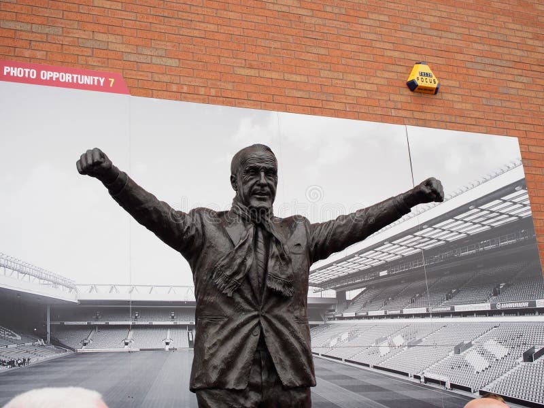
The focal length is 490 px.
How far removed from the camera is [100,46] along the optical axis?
3.39 metres

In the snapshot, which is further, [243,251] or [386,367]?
[386,367]

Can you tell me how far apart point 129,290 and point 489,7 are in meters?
4.08

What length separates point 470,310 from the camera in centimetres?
372

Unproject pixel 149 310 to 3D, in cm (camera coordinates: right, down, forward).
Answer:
(-78, 68, 311)

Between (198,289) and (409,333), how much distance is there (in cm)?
235

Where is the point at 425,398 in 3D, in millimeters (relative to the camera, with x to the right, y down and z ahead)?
(1097, 1389, 3486)

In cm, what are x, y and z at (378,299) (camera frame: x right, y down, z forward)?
(81, 73, 371)

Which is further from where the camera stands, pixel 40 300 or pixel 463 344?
pixel 463 344

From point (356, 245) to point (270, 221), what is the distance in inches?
77.1

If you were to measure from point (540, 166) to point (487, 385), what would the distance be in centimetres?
199

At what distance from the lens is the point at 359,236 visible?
2.00 metres

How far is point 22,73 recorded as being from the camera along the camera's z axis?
125 inches

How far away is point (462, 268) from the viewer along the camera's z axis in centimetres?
381

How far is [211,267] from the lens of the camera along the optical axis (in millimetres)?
1833

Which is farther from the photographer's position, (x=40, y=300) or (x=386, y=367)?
(x=386, y=367)

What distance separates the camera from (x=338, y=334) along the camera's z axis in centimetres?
357

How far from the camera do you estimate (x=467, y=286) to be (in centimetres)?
380

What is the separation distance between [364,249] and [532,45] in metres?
2.69

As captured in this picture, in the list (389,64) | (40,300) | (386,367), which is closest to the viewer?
(40,300)

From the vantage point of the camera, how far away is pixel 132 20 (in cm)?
353

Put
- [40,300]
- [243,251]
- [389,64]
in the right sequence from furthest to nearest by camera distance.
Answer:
[389,64]
[40,300]
[243,251]

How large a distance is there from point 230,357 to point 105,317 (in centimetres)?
160
